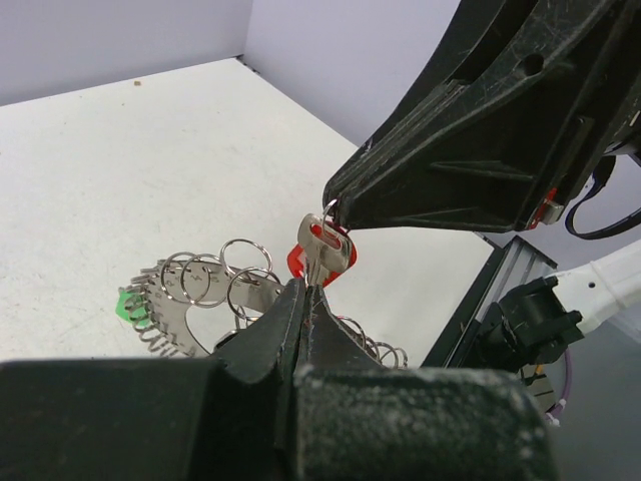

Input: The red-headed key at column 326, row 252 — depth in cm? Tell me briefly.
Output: Roughly 15.6 centimetres.
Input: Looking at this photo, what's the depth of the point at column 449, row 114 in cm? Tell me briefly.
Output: Estimated at 13.1 centimetres.
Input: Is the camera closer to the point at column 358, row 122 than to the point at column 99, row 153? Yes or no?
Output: no
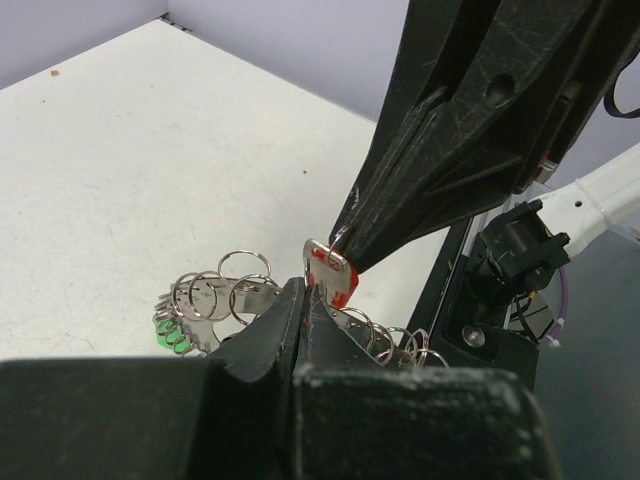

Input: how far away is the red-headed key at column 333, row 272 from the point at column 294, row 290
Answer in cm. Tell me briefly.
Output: Around 2.9 centimetres, point to point.
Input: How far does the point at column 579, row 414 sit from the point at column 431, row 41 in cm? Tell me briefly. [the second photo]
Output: My estimate is 50.7 centimetres.
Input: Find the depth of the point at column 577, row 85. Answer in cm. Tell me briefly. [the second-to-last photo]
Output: The point at column 577, row 85 sits about 12.4 centimetres away.
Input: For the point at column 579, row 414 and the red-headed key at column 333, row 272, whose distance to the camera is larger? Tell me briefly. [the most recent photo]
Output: The more distant is the point at column 579, row 414.
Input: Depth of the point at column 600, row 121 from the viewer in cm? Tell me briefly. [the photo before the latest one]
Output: It's 13.2 centimetres away.
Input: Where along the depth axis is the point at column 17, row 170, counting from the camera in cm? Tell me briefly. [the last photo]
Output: I'd estimate 51.6 centimetres.
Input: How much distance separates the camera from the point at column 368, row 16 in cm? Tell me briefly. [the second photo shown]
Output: About 65.6 centimetres.
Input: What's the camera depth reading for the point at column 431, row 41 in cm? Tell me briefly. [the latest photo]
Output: I'd estimate 13.0 centimetres.
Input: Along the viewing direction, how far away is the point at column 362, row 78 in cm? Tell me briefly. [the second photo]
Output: Looks like 73.3 centimetres.
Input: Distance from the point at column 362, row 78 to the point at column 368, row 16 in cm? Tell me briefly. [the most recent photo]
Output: They're about 10.6 centimetres apart.
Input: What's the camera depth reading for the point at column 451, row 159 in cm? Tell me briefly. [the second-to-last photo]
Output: I'd estimate 13.9 centimetres.
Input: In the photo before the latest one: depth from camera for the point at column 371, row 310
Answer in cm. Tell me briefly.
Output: Maybe 55.0 centimetres.
